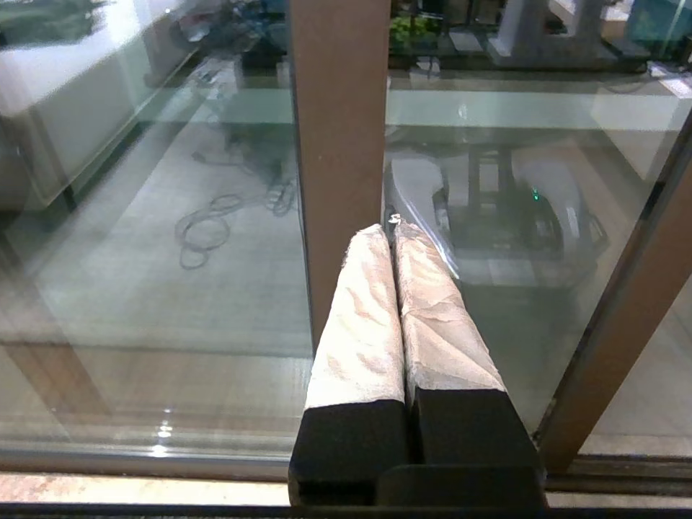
<question>Pick the nearer of the bottom track near (101, 455) and the surface at (556, 137). Reply in plain English.</question>
<answer>Going with the surface at (556, 137).</answer>
<question>What's the distance from my viewpoint to the surface at (0, 479)? Answer in centimeters. A rough figure will do. Reply in plain English.</question>
<answer>97 centimetres or so.</answer>
<question>Range to the surface at (313, 109)? Answer in centimeters. A rough figure will do. Reply in plain English.</question>
<answer>That's 40 centimetres.</answer>
<question>Does the surface at (398, 136) or the surface at (673, 485) sit farther from the camera? Reply in plain English.</question>
<answer>The surface at (673, 485), I'd say.</answer>
<question>Camera distance of the surface at (365, 119)? Answer in centimeters. A rough figure will do. Reply in plain English.</question>
<answer>Estimated at 41 centimetres.</answer>
